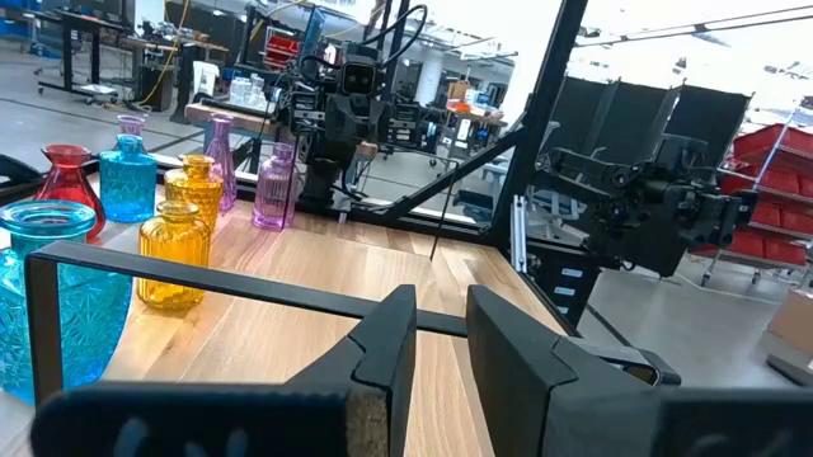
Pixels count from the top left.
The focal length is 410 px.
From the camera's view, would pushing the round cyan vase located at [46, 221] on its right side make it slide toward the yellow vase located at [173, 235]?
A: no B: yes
A
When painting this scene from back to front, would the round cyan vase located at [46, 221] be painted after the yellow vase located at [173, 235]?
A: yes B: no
A
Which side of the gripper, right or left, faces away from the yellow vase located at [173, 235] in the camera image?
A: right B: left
A
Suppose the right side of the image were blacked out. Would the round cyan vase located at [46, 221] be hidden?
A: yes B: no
B
